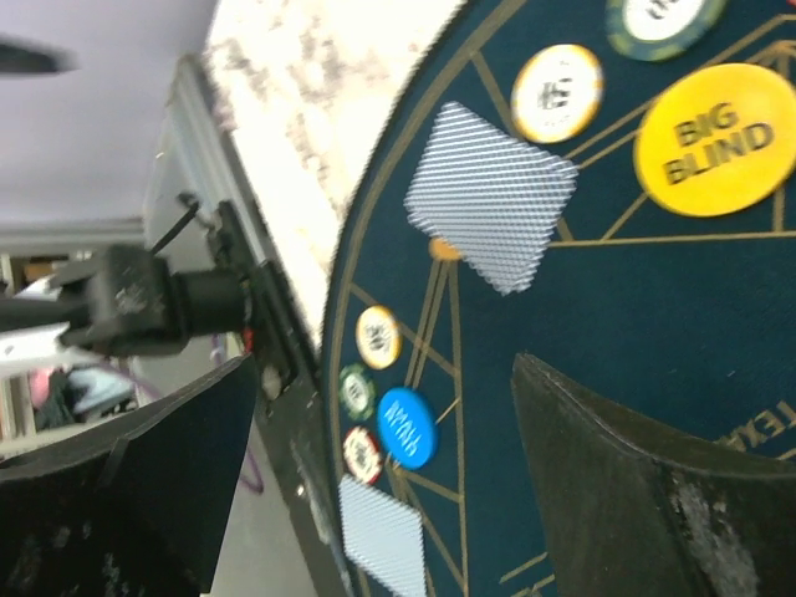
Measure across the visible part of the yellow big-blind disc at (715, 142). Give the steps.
Physical size ≈ 5.1 cm
Edge pixels: (715, 66), (715, 215)
Apparent size = 215 - 66 = 149 px
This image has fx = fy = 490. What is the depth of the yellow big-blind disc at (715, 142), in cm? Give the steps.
Distance = focal length * physical size / apparent size = 490 * 5.1 / 149 = 16.8 cm
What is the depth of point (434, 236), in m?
0.28
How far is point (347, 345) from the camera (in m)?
0.35
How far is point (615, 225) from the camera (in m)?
0.20
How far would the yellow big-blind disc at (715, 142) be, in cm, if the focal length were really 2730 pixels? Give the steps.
Distance = focal length * physical size / apparent size = 2730 * 5.1 / 149 = 93.4 cm
